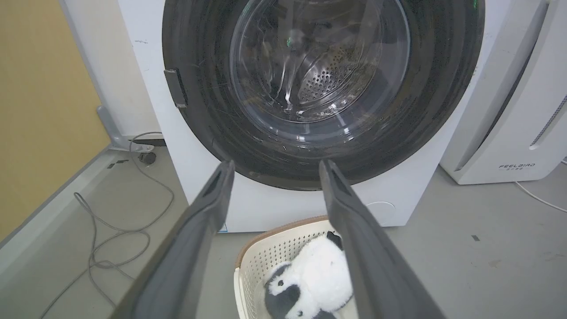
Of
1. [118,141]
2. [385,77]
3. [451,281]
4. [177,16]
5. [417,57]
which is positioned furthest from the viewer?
[118,141]

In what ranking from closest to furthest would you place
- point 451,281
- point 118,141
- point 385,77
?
point 385,77
point 451,281
point 118,141

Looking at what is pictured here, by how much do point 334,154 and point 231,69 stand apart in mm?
255

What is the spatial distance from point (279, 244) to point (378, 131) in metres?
0.336

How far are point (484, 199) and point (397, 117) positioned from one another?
65.7 centimetres

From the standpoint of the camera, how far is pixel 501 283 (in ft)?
1.687

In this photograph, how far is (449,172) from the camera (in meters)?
0.832

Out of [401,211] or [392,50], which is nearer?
[392,50]

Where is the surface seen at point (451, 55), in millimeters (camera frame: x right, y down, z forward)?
(265, -154, 325)

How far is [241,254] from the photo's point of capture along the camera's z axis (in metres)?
0.439

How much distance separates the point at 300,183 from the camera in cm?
46.4

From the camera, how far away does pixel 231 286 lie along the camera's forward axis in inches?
21.26

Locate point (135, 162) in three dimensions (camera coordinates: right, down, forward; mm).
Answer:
(-655, 40, 965)

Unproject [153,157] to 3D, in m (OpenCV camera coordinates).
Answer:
(-0.582, 0.014, 0.983)

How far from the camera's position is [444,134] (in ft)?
1.469

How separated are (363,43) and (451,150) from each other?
2.270 feet

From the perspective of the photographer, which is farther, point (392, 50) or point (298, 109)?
point (298, 109)

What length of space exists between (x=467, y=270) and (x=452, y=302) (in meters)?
0.117

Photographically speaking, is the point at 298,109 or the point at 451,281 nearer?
the point at 298,109

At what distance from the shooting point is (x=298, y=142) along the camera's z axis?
0.467 m

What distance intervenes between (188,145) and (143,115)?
0.718 meters

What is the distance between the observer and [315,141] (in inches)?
18.40

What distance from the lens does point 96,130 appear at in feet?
2.936
